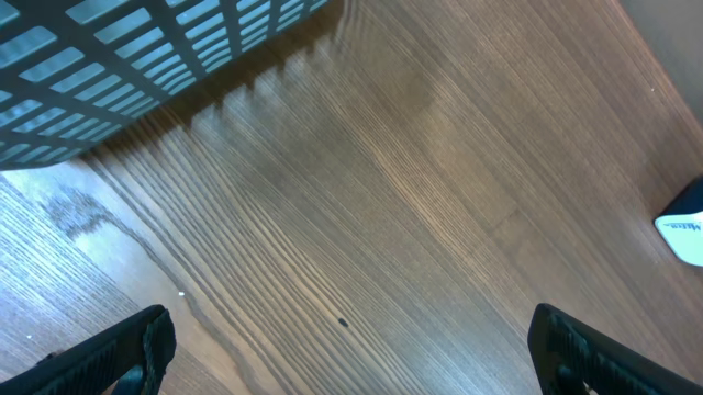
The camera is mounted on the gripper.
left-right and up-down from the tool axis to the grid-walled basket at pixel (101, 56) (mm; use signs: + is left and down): [127, -58]
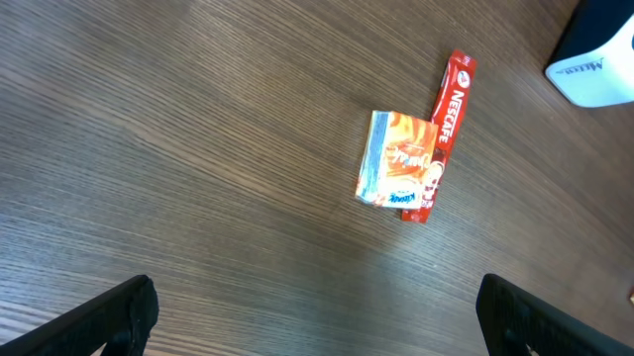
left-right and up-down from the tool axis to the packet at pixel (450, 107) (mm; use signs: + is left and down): [-118, -4]
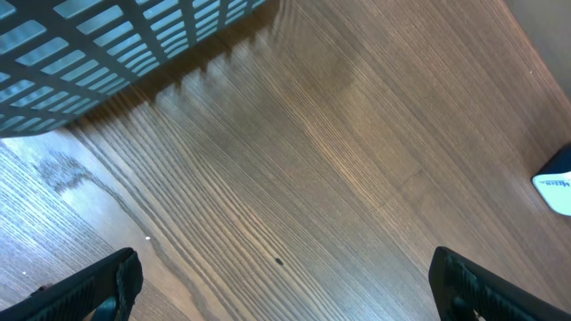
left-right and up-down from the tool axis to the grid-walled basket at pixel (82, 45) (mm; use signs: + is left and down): [127, -58]
